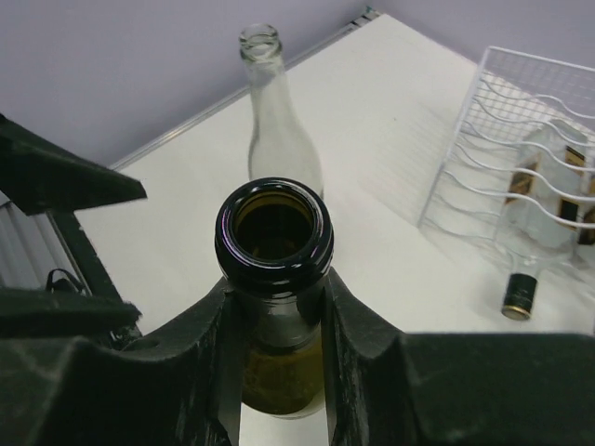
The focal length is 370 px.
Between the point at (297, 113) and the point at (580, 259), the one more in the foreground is the point at (580, 259).
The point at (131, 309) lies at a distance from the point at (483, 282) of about 42.7 centimeters.
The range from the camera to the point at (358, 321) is 8.9 centimeters.
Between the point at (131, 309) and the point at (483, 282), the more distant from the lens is the point at (483, 282).
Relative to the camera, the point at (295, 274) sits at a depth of 10.4 centimeters.
